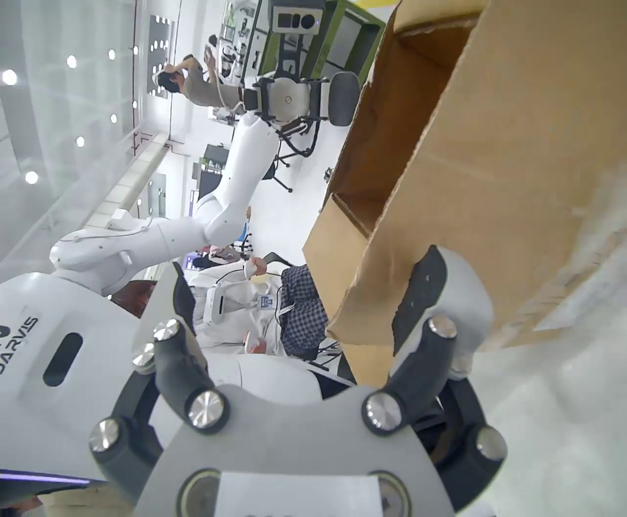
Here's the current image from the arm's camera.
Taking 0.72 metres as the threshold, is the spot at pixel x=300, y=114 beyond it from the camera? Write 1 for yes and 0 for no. 0
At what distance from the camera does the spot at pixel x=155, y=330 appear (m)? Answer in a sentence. The spot at pixel x=155, y=330 is at a depth of 0.080 metres.
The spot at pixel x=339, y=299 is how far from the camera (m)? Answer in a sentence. The picture puts the spot at pixel x=339, y=299 at a depth of 0.328 metres.
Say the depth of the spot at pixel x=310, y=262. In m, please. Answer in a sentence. In camera coordinates, the spot at pixel x=310, y=262 has a depth of 0.421 metres.
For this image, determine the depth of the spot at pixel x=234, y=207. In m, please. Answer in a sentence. Seen from the camera, the spot at pixel x=234, y=207 lies at a depth of 0.536 metres.
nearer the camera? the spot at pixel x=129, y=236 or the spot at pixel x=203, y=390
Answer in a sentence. Looking at the spot at pixel x=129, y=236 and the spot at pixel x=203, y=390, the camera sits closer to the spot at pixel x=203, y=390.
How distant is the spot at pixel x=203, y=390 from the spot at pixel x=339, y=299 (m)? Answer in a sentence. The vector from the spot at pixel x=339, y=299 to the spot at pixel x=203, y=390 has a length of 0.280 metres.
